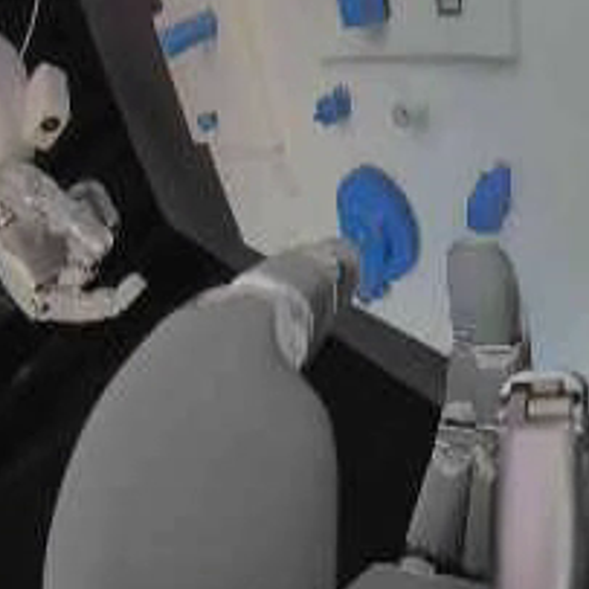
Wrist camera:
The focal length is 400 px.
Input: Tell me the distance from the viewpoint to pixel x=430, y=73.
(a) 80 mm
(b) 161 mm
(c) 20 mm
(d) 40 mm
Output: b
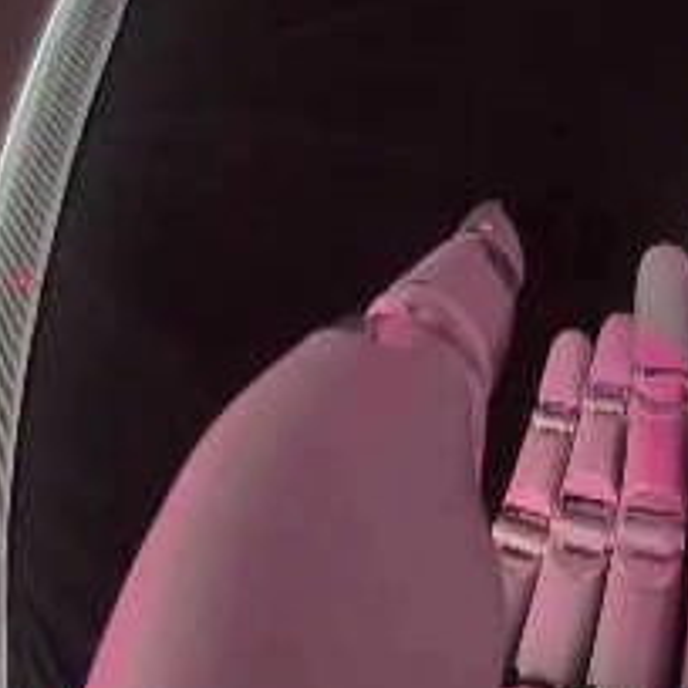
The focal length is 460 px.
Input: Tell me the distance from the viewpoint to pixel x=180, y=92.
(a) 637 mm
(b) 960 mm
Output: b
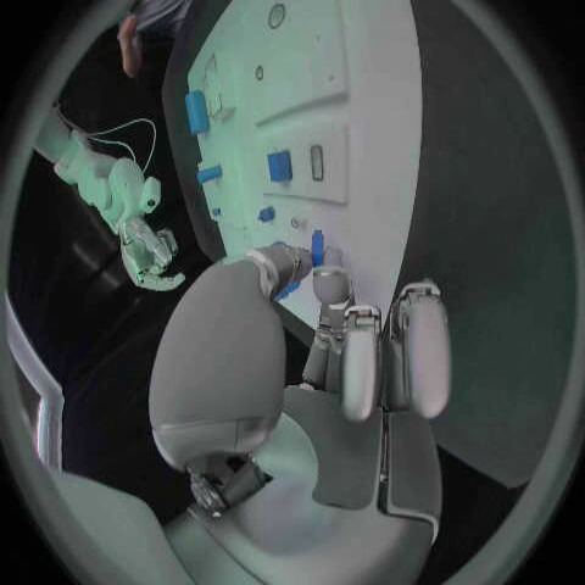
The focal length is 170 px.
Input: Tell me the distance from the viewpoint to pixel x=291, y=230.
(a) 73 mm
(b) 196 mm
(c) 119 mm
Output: b
